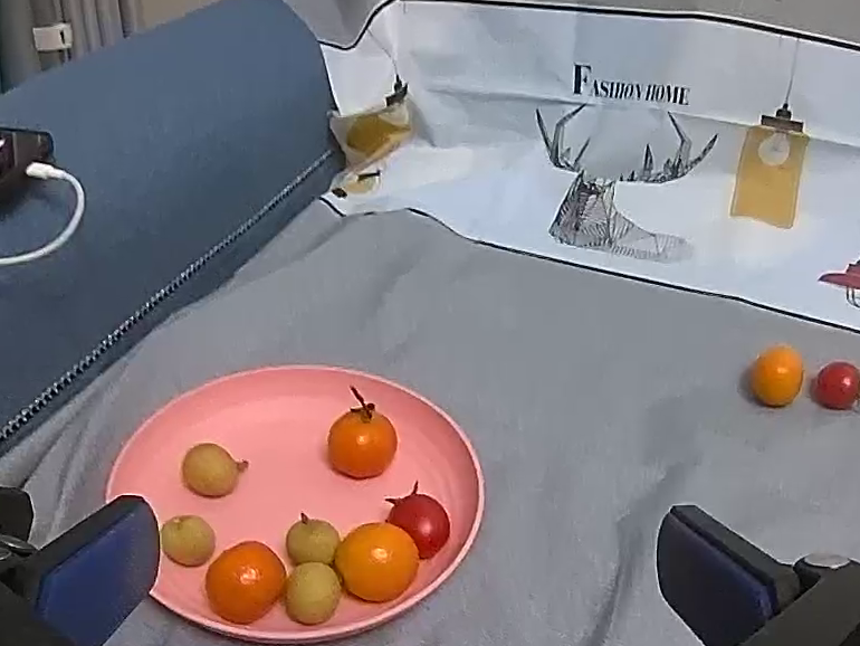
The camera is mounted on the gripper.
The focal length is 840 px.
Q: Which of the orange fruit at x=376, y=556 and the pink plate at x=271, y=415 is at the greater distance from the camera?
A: pink plate
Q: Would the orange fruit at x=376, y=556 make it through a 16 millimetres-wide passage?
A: no
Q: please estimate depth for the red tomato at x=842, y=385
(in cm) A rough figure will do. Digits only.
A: 50
